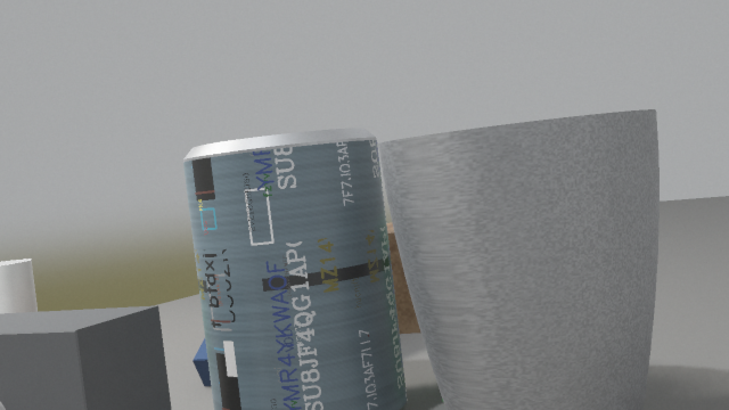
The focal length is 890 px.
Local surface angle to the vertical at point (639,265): 9°
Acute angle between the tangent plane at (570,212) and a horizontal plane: 85°
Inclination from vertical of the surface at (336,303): 0°
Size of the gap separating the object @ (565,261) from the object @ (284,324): 2 cm
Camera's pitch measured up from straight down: 88°
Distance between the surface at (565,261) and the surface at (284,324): 11 cm
